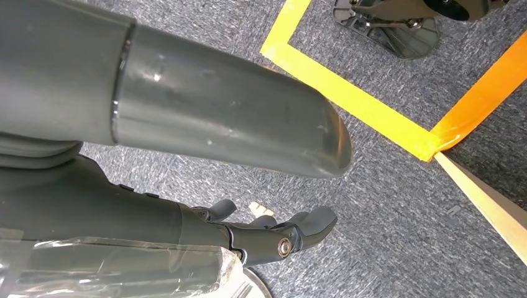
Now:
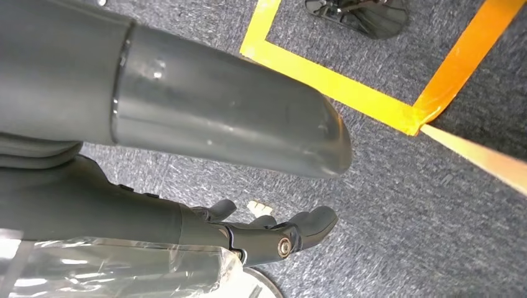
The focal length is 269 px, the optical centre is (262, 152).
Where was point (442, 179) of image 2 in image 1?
[449, 209]
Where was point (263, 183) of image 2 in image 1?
[267, 186]
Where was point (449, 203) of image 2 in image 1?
[453, 234]
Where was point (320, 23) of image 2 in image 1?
[346, 34]
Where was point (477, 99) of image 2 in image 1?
[498, 133]
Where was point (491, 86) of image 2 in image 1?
[515, 123]
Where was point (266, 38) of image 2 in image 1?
[289, 42]
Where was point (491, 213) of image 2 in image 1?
[494, 251]
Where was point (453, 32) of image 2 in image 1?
[484, 61]
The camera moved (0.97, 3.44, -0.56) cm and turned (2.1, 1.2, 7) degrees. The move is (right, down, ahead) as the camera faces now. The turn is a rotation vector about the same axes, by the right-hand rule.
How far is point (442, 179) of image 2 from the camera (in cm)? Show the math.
Same point in image 1: (449, 209)
Lens distortion: small
With the camera's turn undone = (449, 209) rotated by (-2.1, -1.2, -7) degrees = (448, 196)
Disparity in y = 196 - 179 = 17 px
Pixels from centre = 196 - 152 = 44 px
Depth = (focal length × move down - pixels from centre × move ahead) / disparity = (269 × 3.44 - 44 × (-0.56)) / 17 = (925.36 - (-24.64)) / 17 = 950 / 17 = 55.9 cm
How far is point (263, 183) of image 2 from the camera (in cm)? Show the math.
Same point in image 1: (267, 186)
Lens distortion: small
With the camera's turn undone = (267, 186) rotated by (-2.1, -1.2, -7) degrees = (266, 196)
Disparity in y = 196 - 183 = 13 px
Pixels from centre = 196 - 152 = 44 px
Depth = (focal length × move down - pixels from centre × move ahead) / disparity = (269 × 3.44 - 44 × (-0.56)) / 13 = (925.36 - (-24.64)) / 13 = 950 / 13 = 73.1 cm
